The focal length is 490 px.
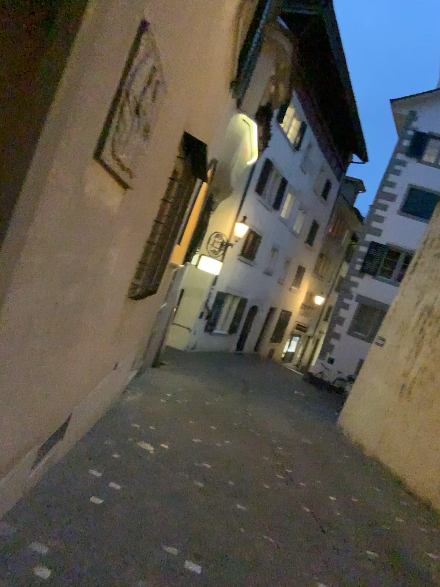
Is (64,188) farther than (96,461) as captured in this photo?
No

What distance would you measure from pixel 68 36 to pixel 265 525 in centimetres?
396

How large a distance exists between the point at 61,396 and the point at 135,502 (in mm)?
985

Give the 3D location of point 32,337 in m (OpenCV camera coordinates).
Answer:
(-0.80, 0.21, 2.09)

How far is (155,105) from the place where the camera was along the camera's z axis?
9.16 feet

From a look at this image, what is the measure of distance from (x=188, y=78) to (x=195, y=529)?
10.6 ft

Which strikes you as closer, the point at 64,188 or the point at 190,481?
the point at 64,188

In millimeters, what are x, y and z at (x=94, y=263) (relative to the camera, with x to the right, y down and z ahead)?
(-701, -131, 2734)

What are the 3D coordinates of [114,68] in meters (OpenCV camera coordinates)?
(-0.40, -0.83, 1.86)

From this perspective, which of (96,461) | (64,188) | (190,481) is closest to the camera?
(64,188)

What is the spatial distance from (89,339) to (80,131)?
190cm

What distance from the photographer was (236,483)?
194 inches

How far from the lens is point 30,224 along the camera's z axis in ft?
5.19

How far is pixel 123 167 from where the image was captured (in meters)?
2.45

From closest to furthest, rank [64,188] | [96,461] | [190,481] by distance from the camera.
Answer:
[64,188] < [96,461] < [190,481]

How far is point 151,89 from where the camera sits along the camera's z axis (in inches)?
96.8

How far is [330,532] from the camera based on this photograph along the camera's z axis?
4562mm

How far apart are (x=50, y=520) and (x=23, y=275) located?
177cm

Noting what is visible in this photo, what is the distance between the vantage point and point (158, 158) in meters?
3.54

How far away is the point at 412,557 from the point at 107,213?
422 centimetres

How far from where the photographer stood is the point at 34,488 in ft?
10.1

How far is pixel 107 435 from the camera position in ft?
15.6
